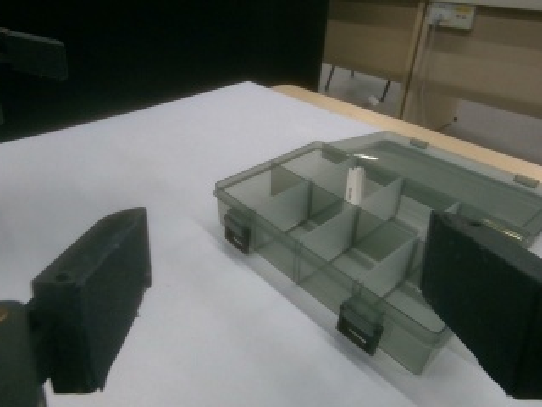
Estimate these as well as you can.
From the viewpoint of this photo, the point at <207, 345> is 22.6 cm away.
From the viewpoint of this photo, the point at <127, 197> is 36.0 cm away.
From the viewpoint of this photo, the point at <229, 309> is 24.9 cm away.
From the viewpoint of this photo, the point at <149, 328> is 23.5 cm away.
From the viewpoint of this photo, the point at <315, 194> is 31.0 cm away.
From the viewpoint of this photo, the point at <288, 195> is 29.7 cm away.
